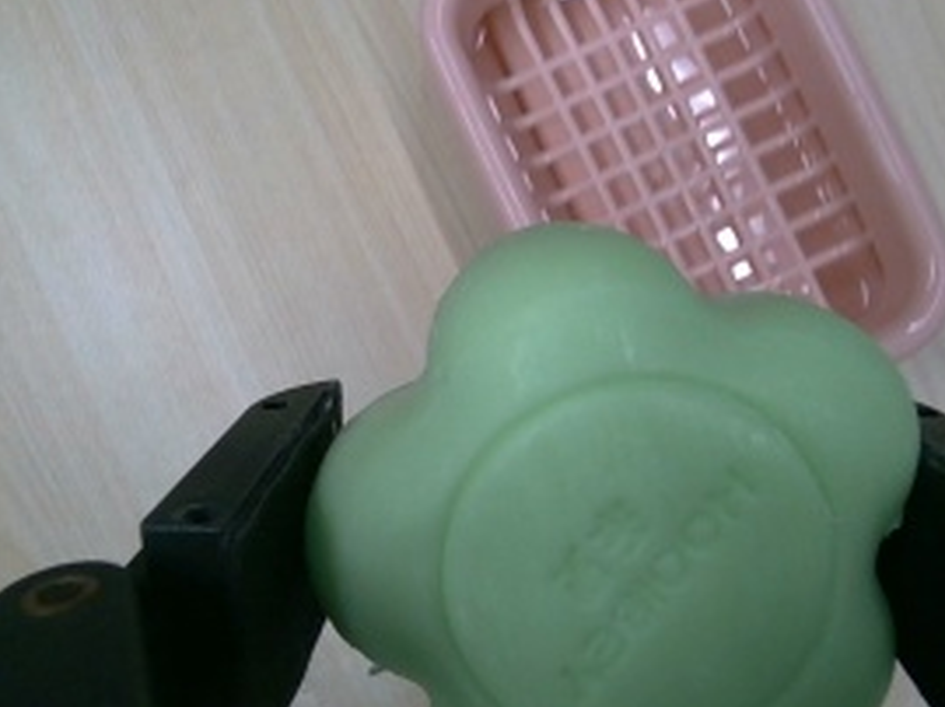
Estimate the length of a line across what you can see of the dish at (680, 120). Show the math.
Physical size ≈ 11.3 cm
Opposite edges: (424, 11), (918, 179)
Size in the image = √((918 − 424)² + (179 − 11)²) = 522 px
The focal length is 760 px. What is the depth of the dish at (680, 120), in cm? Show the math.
Distance = focal length × physical size ÷ size in the image = 760 × 11.3 ÷ 522 = 16.5 cm
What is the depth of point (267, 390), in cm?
19.3
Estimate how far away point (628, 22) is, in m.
0.178
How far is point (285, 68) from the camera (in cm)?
19.7
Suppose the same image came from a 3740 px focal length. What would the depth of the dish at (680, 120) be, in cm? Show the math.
Distance = focal length × physical size ÷ size in the image = 3740 × 11.3 ÷ 522 = 81.0 cm
